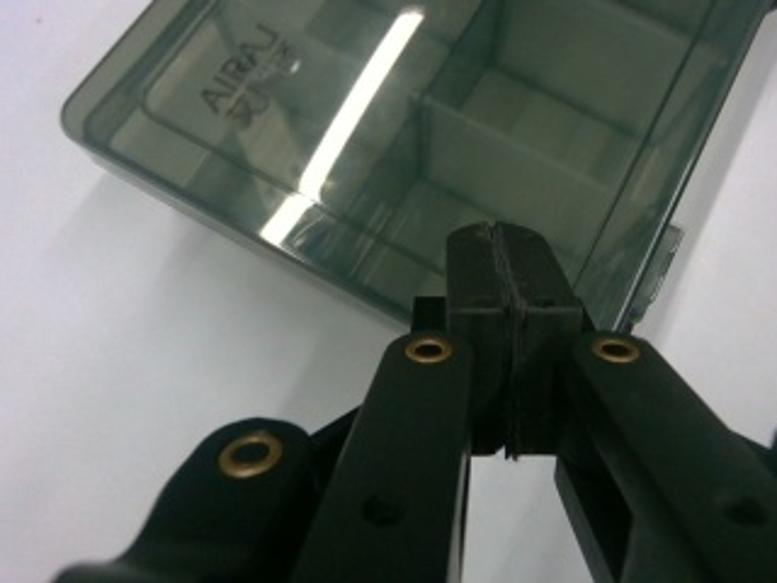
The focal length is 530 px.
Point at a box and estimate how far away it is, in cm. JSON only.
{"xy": [426, 125], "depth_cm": 13.3}
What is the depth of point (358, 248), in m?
0.114
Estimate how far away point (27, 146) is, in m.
0.166
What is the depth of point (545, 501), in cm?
14.6
